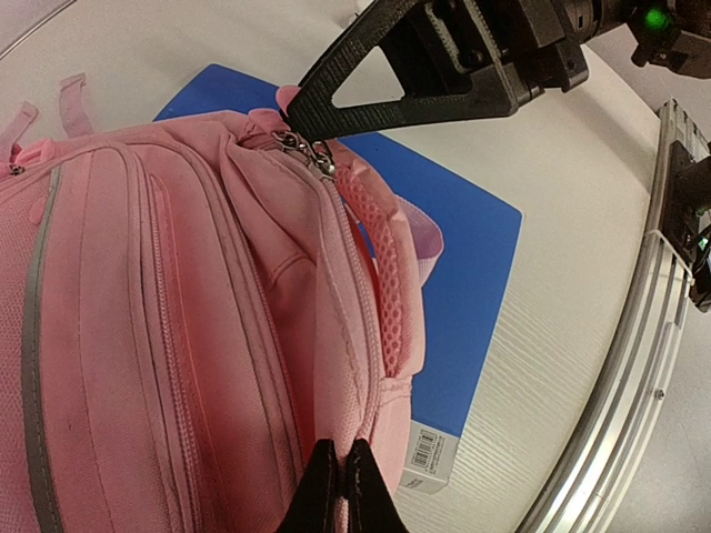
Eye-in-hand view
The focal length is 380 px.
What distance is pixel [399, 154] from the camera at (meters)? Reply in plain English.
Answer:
The distance from the camera to pixel [399, 154] is 0.308 meters.
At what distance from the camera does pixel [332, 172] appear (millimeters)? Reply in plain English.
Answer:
The range from the camera to pixel [332, 172] is 136 millimeters.
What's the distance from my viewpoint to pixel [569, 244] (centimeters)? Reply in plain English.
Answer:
In this image, the depth of pixel [569, 244] is roughly 31.9 centimeters.
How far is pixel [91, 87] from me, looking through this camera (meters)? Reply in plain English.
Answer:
From the lens, pixel [91, 87] is about 0.278 meters away.
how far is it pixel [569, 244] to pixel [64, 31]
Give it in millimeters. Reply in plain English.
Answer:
Straight-line distance, pixel [569, 244] to pixel [64, 31]: 586 millimeters.
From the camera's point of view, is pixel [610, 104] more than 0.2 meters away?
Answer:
Yes
